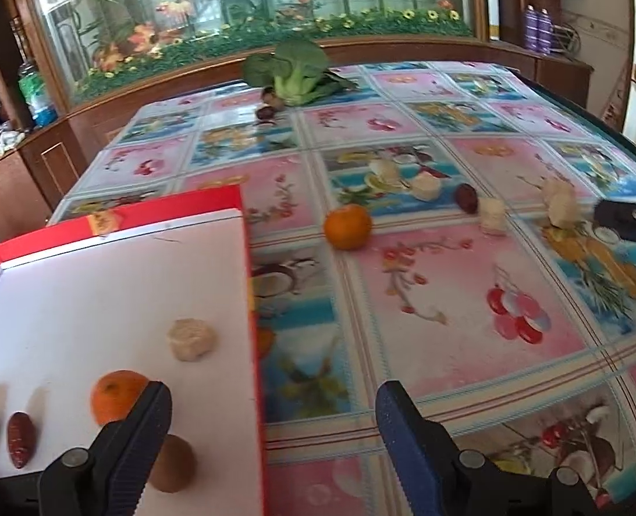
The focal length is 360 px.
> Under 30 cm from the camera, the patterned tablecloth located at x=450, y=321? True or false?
True.
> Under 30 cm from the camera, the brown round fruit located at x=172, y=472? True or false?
True.
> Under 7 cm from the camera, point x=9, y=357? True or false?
False.
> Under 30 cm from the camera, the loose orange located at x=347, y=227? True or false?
True.
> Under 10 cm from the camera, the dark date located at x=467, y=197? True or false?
False.
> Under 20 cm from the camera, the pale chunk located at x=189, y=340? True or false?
True.
